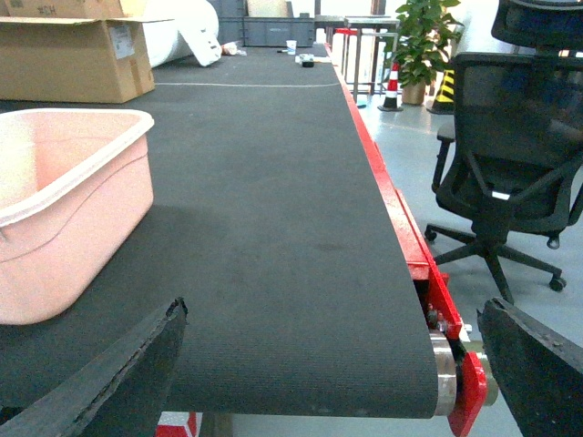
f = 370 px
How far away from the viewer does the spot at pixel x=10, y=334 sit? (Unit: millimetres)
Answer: 370 millimetres.
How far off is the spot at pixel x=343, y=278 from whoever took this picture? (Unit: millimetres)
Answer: 448 millimetres.
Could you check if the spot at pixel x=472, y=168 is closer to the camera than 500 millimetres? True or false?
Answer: False.
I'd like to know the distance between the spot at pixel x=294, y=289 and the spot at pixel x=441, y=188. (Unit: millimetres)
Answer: 1322 millimetres.
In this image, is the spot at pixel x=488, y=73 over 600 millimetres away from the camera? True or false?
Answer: True.
